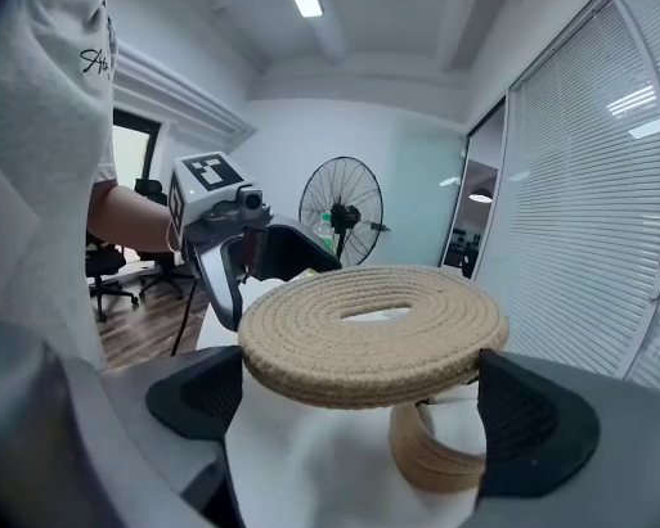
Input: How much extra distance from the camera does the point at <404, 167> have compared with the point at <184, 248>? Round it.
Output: 1.8 meters.
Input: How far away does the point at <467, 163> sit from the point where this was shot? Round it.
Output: 1.7 meters.
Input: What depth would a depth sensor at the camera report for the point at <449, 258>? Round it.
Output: 2.0 meters.
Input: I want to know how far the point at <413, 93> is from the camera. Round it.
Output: 1.8 meters.
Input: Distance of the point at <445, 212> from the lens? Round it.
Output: 1.9 meters.
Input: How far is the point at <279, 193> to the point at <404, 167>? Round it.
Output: 1.6 meters.
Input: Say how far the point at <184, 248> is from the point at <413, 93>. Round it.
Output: 2.9 meters.
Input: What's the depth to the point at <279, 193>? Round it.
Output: 2.4 meters.
